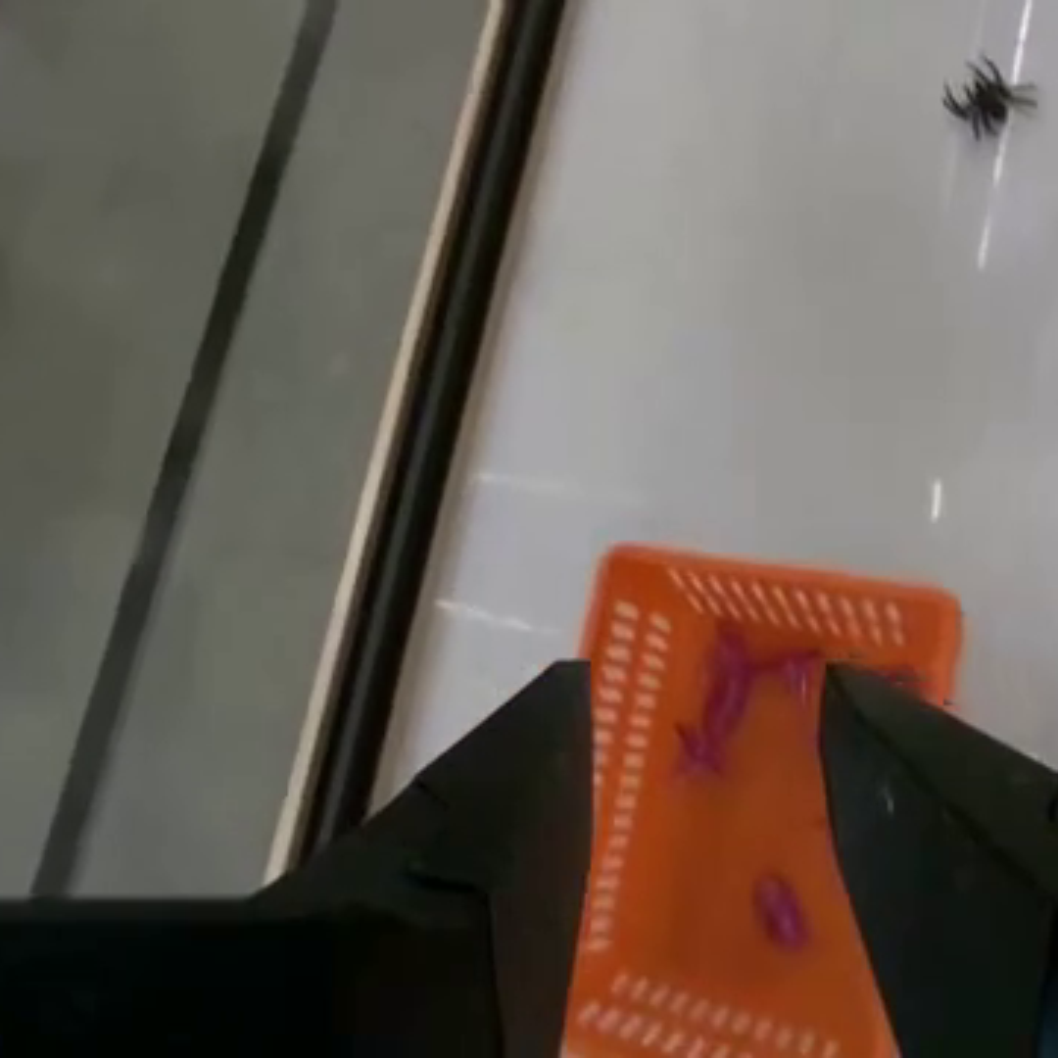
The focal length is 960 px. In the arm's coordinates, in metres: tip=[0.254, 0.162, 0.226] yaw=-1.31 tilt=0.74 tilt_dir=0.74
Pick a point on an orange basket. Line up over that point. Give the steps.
Orange basket: pixel (747, 794)
Where the gripper would land: (927, 782)
Error right in the picture ≈ -0.060 m
Error up in the picture ≈ -0.003 m
Picture right, in the arm's axes = (cos(yaw), sin(yaw)) = (cos(-1.31), sin(-1.31)) = (0.258, -0.966)
Picture up, in the arm's axes = (-sin(yaw), cos(yaw)) = (0.966, 0.258)
Move = error right * picture right + error up * picture up = -0.060 * (0.258, -0.966) + (-0.003) * (0.966, 0.258) = (-0.018, 0.057) m
Goal = tip + move = (0.254, 0.162) + (-0.018, 0.057) = (0.236, 0.219) m
Distance to move = sqrt((-0.018)^2 + 0.057^2) = 0.060 m
Already lined up (within 0.02 m)? 0.060 >= 0.02, so no
